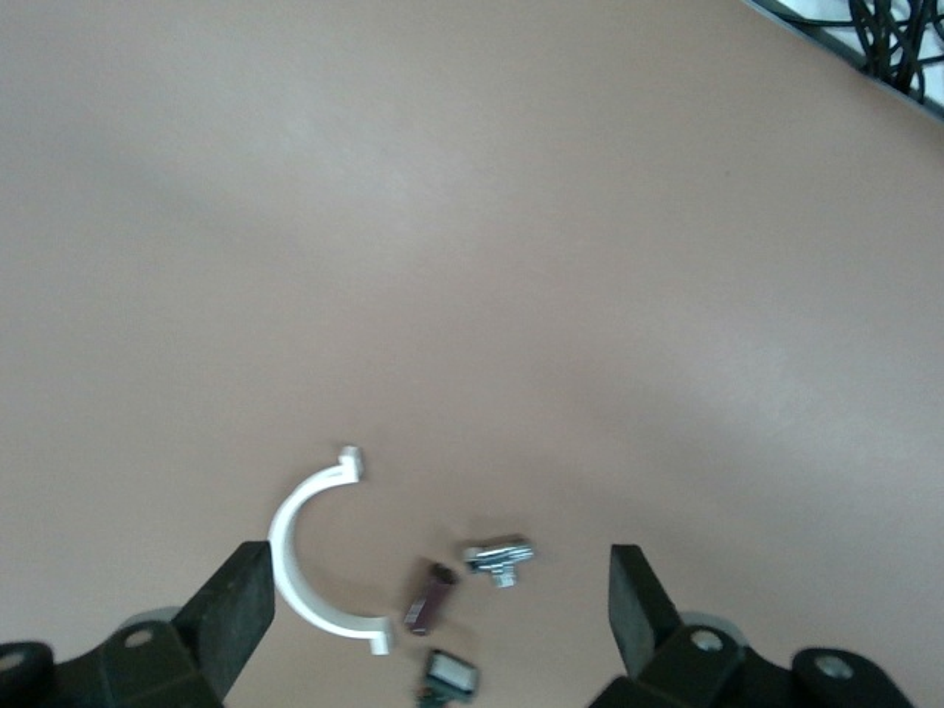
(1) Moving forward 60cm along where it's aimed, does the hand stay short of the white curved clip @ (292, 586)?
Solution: no
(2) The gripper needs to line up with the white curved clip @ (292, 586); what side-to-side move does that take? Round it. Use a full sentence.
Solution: The left/right gap between the gripper fingers and the white curved clip @ (292, 586) measures 16cm to the left.
